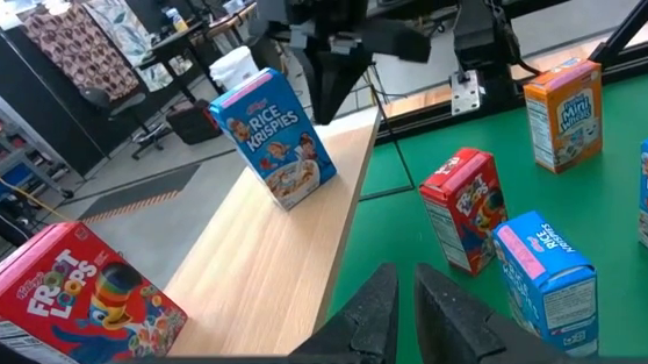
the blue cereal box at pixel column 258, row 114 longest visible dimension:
5 inches
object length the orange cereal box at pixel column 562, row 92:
5 inches
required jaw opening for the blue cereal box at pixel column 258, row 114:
3 inches
